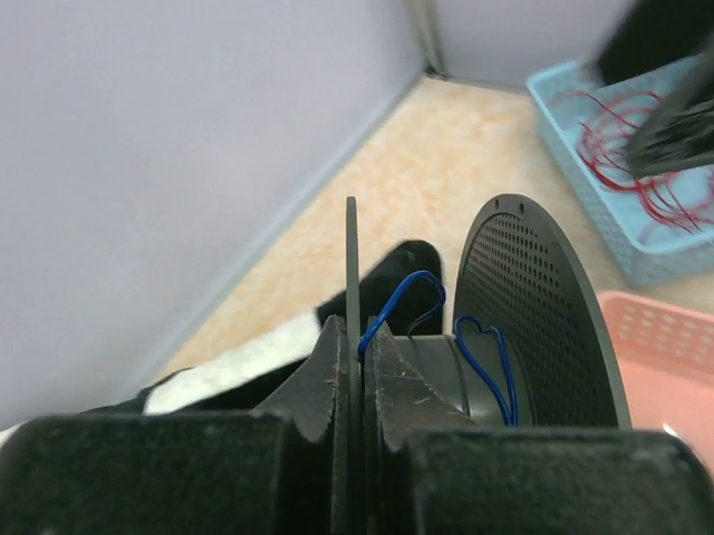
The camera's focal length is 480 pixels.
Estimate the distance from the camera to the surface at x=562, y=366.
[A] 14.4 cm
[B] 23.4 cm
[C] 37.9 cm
A
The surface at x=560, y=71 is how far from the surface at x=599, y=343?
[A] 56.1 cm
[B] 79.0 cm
A
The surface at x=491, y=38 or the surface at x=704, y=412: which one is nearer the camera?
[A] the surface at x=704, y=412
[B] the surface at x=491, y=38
A
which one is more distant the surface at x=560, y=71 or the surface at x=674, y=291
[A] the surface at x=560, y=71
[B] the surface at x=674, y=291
A
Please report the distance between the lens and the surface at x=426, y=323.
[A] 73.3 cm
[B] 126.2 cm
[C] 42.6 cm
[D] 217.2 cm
C
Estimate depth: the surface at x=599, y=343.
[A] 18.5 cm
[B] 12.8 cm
B
